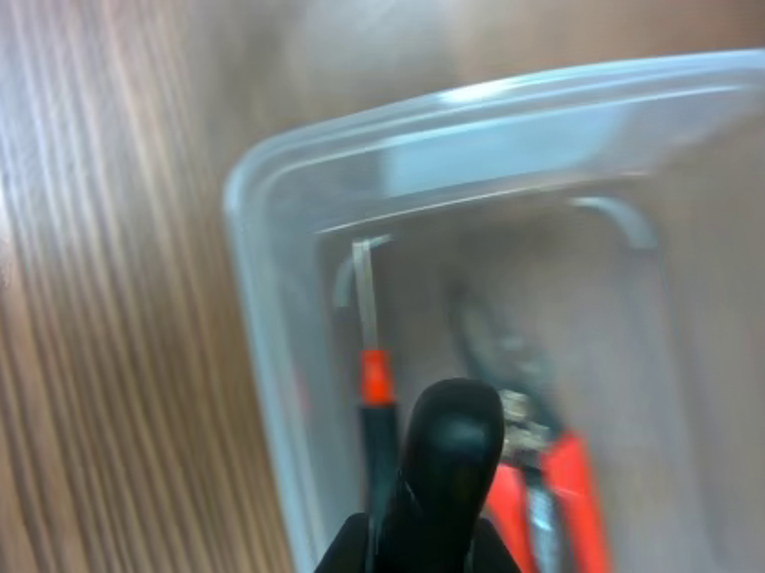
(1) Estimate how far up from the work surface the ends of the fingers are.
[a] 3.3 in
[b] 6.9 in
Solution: [b]
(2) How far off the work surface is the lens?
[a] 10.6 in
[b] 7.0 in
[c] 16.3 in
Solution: [a]
